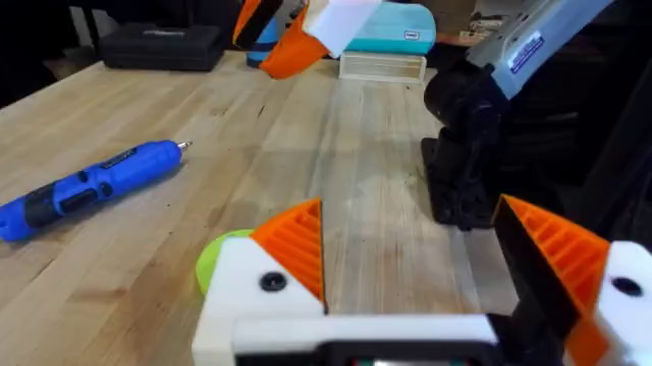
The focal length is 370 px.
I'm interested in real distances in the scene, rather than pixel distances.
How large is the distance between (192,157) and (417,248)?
332mm

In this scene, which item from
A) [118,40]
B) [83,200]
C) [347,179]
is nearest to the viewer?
[83,200]

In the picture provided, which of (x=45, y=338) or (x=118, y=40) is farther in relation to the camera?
(x=118, y=40)

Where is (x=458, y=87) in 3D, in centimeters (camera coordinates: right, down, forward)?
(14.4, -10.5, 39.4)

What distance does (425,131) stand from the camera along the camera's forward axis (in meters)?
0.63

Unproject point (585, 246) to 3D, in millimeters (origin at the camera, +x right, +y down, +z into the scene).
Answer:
(91, 21, 129)

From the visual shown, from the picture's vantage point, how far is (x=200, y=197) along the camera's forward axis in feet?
1.48

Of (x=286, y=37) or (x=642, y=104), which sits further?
(x=286, y=37)

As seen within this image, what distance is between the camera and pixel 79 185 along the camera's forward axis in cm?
40.1

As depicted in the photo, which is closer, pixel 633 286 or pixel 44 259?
pixel 633 286

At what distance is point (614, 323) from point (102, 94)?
2.628ft

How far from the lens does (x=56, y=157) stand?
510 millimetres

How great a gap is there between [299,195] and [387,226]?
116mm

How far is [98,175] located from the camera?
0.41m

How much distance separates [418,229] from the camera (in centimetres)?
42.3

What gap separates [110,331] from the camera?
300 millimetres

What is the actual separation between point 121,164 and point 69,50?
2.25 meters

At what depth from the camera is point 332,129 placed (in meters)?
0.62

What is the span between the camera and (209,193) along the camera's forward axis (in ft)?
1.50

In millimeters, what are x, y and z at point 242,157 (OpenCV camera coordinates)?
(-115, -43, 533)

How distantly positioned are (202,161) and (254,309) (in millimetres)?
445

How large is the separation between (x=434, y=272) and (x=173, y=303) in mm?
247

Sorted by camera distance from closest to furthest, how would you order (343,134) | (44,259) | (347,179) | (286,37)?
(286,37) < (44,259) < (347,179) < (343,134)
